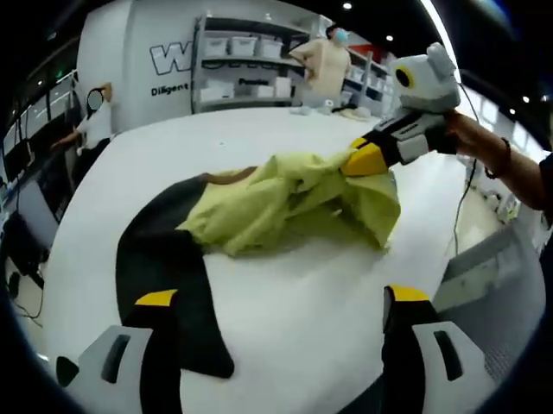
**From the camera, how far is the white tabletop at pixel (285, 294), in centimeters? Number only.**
18.1

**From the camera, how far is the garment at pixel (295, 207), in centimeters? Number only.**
20.7

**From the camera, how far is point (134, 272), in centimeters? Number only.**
16.0

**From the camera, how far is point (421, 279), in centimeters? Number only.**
19.3

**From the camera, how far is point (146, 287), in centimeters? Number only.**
15.3

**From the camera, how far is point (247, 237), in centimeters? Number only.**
19.9

